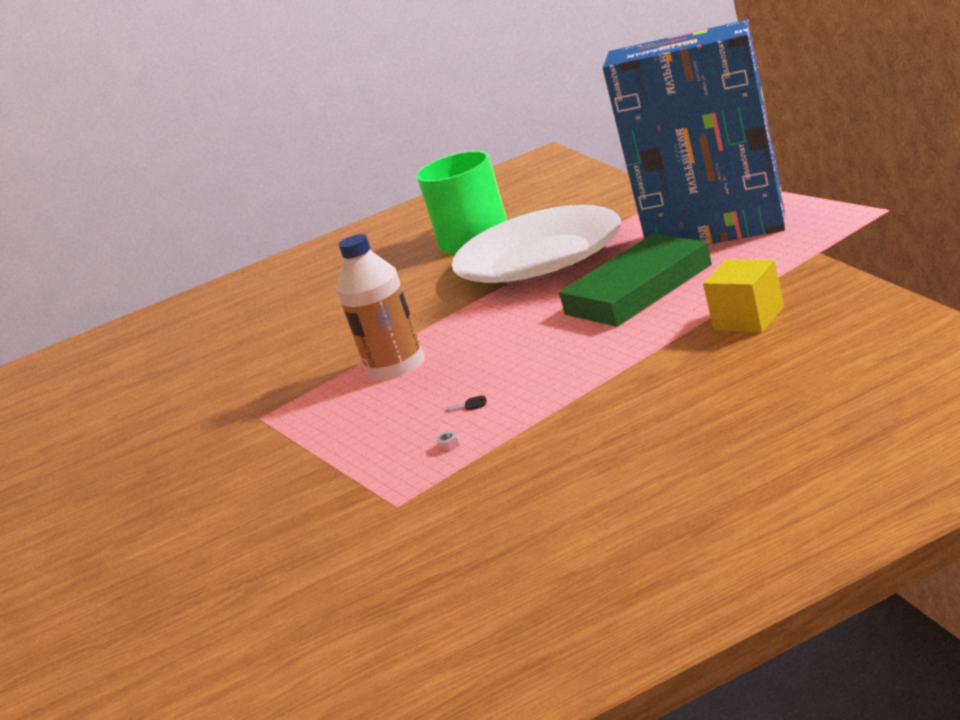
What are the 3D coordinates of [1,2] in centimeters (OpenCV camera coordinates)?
(-132.3, -98.8, 371.0)

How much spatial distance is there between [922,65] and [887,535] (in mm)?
893

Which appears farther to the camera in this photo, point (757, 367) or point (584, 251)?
point (584, 251)

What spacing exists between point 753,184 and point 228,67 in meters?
2.81

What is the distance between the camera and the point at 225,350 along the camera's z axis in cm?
158.2

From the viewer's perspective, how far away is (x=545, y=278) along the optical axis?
1500 millimetres

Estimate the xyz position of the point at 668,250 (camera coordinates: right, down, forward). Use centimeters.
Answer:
(19.8, -11.5, 140.8)

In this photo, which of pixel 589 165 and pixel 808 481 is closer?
pixel 808 481

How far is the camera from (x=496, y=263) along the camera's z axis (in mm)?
1574

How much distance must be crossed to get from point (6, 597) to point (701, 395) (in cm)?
64.7

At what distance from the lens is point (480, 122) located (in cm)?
422.5

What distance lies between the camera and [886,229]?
1862mm

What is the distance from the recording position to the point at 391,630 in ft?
3.28

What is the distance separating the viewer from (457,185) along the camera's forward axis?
1.61 meters

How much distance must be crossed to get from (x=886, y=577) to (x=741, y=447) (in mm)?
200

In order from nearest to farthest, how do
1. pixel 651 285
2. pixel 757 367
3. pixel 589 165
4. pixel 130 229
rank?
pixel 757 367 < pixel 651 285 < pixel 589 165 < pixel 130 229

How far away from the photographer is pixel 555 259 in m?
1.53
